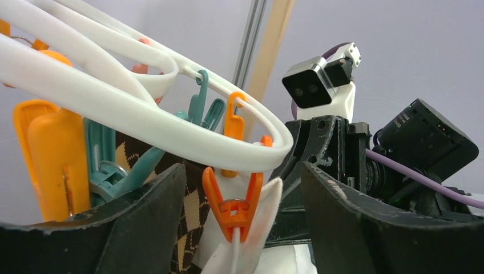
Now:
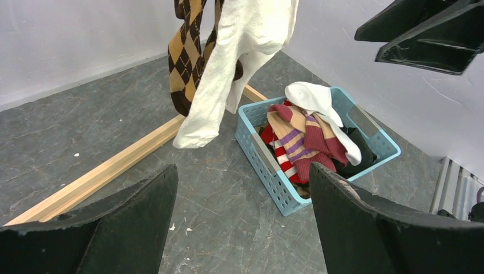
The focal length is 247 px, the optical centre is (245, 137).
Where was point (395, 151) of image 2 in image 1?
out of view
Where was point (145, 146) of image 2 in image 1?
out of view
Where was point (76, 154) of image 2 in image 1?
out of view
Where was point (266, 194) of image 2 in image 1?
out of view
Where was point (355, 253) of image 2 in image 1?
on the gripper
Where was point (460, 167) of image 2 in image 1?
out of view
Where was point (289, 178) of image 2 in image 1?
out of view
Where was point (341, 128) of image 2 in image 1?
out of view
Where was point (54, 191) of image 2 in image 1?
out of view
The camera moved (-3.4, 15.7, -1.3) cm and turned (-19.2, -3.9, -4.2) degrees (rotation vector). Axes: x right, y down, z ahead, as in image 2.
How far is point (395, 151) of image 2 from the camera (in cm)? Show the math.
In image 1: out of view, so can't triangulate
Depth by eye ~ 50.5 cm
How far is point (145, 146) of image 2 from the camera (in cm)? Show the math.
In image 1: out of view, so can't triangulate
Depth by eye ~ 42.1 cm
